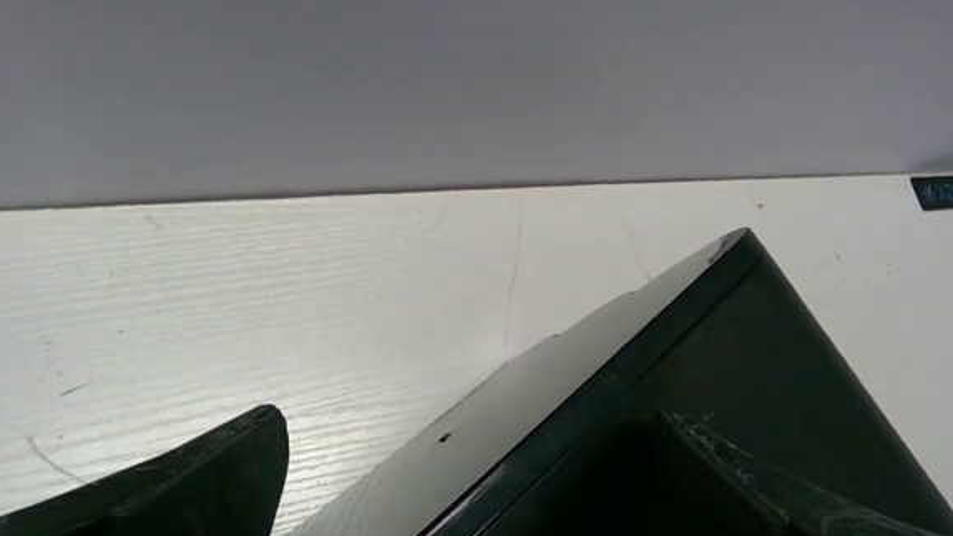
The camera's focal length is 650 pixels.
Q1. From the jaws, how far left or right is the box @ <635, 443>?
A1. right 3.8 centimeters

